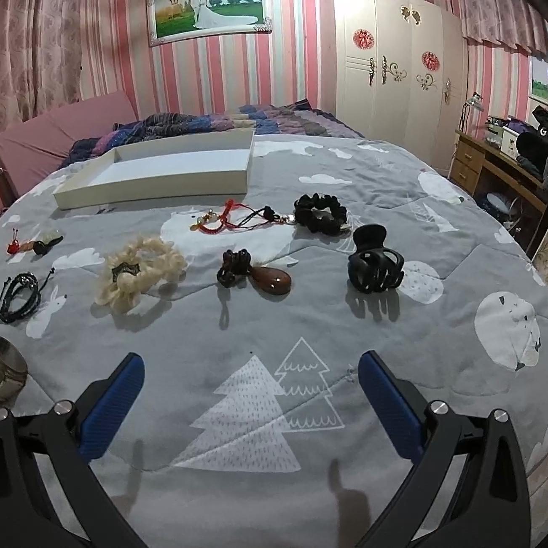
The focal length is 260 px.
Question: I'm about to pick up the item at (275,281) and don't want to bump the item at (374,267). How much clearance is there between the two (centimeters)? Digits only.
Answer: 4.9

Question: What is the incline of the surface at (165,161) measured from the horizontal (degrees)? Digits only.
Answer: 2

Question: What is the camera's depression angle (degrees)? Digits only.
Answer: 43

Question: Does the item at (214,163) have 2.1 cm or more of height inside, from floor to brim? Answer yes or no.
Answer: Yes

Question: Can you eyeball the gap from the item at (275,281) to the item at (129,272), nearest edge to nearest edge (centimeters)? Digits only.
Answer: 2.8

